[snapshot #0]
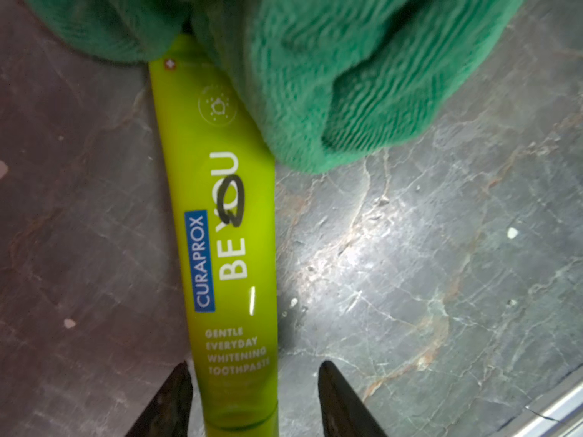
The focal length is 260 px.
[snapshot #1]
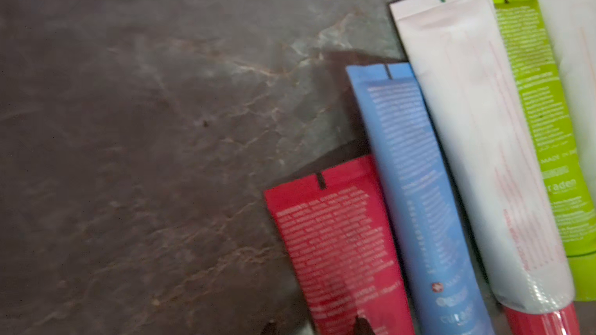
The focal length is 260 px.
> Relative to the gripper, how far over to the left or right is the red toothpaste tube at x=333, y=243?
Right 0.6 cm.
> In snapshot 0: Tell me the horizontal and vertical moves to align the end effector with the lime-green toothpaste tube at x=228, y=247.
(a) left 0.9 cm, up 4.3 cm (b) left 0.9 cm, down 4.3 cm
a
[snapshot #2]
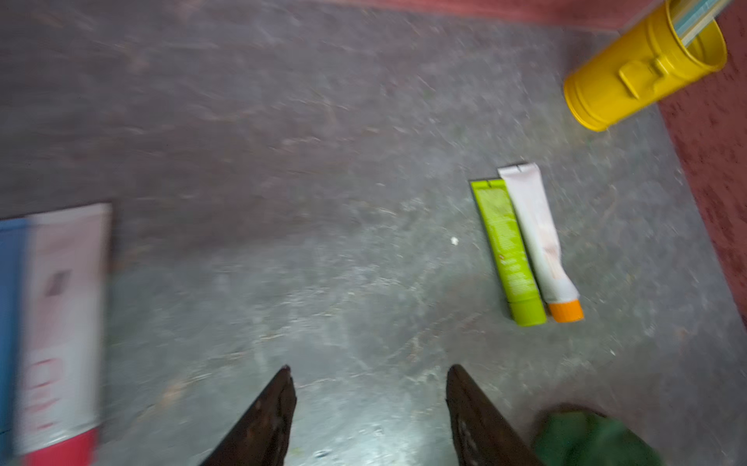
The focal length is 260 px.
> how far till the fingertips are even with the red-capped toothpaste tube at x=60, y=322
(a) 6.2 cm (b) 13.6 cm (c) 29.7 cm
a
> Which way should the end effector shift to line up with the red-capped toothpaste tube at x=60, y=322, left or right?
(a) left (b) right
a
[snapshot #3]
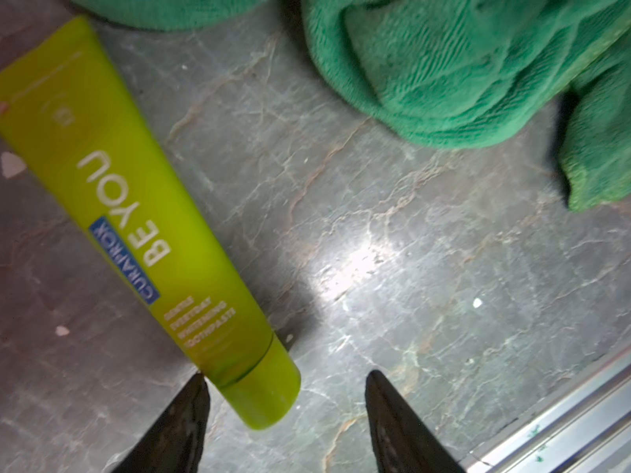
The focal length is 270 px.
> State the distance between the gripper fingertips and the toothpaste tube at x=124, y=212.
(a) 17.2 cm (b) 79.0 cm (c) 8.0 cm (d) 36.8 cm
c
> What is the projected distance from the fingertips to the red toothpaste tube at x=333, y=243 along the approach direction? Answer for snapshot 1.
1.5 cm.
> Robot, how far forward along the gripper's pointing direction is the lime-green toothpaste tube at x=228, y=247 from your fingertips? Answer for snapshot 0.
1.4 cm.
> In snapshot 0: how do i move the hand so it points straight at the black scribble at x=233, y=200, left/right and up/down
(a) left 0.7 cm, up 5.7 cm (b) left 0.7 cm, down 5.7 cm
a
